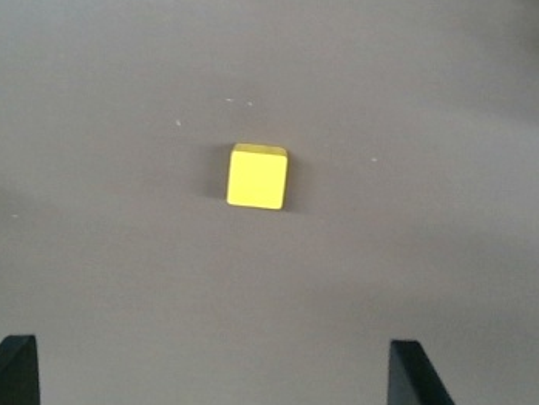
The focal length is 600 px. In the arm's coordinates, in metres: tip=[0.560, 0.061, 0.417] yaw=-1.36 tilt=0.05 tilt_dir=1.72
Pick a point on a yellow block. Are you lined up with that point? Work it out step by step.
Yellow block: pixel (257, 180)
Where the gripper would land: (262, 156)
Error right in the image ≈ -0.005 m
Error up in the image ≈ -0.022 m
Image right, in the arm's axes = (cos(yaw), sin(yaw)) = (cos(-1.36), sin(-1.36)) = (0.209, -0.978)
Image up, in the arm's axes = (-sin(yaw), cos(yaw)) = (0.978, 0.209)
Move = error right × image right + error up × image up = -0.005 × (0.209, -0.978) + (-0.022) × (0.978, 0.209) = (-0.023, 0.000) m
Goal = tip + move = (0.560, 0.061) + (-0.023, 0.000) = (0.537, 0.061) m
Length of the move = √((-0.023)² + 0.000²) = 0.023 m
Lined up (within 0.02 m)? 0.023 ≥ 0.02, so no
